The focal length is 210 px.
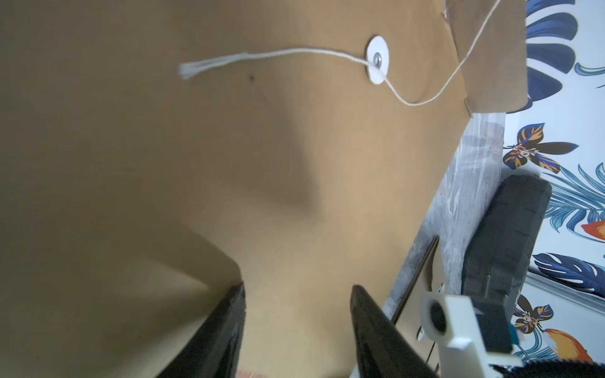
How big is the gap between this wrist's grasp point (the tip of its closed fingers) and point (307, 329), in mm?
63

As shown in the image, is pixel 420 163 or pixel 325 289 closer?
pixel 325 289

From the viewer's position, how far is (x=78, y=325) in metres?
0.066

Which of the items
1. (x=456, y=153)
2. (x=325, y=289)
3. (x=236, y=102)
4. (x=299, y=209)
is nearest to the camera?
(x=236, y=102)

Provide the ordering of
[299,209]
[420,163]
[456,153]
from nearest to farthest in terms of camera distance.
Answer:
[299,209] < [420,163] < [456,153]

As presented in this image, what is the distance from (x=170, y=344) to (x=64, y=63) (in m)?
0.095

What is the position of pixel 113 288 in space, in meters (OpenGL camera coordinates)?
(-0.061, -0.034, -0.070)

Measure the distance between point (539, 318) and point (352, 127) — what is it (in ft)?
3.370

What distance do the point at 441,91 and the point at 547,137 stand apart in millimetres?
407

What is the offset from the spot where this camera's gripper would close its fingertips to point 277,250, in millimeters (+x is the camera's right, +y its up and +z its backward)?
(-11, 15, -16)

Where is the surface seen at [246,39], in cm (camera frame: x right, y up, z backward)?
(-2.0, 5.0, -8.2)

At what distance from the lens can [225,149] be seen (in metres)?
0.085

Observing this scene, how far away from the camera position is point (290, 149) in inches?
4.09

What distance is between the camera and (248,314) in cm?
10.8

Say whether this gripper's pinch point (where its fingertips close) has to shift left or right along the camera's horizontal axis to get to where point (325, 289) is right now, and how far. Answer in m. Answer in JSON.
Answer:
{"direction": "right", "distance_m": 0.019}

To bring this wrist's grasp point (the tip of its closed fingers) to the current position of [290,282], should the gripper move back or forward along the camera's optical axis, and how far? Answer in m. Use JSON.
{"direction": "forward", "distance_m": 0.026}

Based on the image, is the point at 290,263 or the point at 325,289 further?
the point at 325,289

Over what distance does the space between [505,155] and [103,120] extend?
0.677 metres

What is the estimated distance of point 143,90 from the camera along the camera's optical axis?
0.066 meters

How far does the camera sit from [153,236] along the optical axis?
75 mm

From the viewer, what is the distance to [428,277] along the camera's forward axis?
0.926 feet

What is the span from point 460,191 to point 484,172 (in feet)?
0.388

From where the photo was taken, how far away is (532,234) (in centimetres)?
40.0

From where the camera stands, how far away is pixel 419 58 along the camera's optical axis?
16.3cm

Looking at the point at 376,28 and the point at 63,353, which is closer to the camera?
the point at 63,353

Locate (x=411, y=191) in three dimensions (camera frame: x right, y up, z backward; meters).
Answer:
(0.106, -0.010, -0.197)

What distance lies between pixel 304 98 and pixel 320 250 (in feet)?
0.277
